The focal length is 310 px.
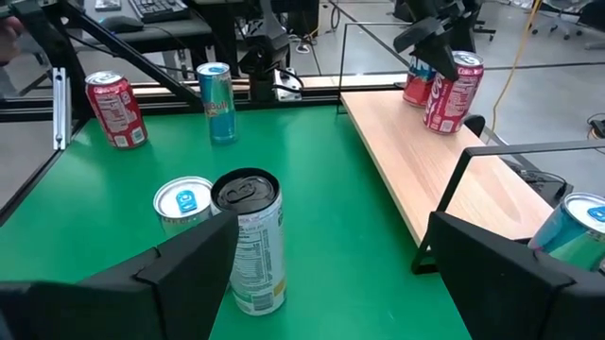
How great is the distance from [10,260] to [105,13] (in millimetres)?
972

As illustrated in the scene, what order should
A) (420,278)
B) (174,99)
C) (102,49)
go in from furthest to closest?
(174,99), (102,49), (420,278)

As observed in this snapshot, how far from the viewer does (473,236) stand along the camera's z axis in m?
0.084

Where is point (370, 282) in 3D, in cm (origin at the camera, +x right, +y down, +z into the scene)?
(7.4, 13.0, 35.8)

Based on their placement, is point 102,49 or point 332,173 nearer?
point 332,173

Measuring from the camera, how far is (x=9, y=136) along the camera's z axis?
56.5cm

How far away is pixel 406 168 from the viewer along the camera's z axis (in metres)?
0.451

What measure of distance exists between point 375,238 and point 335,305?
0.368 ft

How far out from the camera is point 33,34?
1.650ft

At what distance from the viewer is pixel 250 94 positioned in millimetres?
670

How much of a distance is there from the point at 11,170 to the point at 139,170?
205 mm

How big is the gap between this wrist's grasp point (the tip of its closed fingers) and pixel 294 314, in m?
0.255

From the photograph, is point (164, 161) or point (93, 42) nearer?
point (164, 161)

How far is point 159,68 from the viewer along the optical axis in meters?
0.608

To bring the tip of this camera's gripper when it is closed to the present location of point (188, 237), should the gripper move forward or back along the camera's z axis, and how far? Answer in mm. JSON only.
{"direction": "back", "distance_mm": 28}

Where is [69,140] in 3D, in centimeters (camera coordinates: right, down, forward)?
(-43.2, -5.7, 55.3)

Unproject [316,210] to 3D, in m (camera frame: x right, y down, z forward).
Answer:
(0.014, 0.056, 0.446)

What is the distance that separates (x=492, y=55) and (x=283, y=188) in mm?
4065

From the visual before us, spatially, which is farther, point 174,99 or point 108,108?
point 174,99

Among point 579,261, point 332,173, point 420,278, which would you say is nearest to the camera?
point 579,261

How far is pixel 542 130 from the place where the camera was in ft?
7.573

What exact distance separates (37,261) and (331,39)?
4016 millimetres

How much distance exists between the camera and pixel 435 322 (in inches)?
12.72

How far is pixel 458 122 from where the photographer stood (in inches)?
20.07

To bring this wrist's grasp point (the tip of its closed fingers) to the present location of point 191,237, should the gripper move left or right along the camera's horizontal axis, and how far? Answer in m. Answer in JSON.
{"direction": "left", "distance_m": 0.041}

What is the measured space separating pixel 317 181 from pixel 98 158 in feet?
1.231

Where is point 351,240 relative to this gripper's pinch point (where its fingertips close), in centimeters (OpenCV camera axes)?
(4.8, 7.3, 29.8)
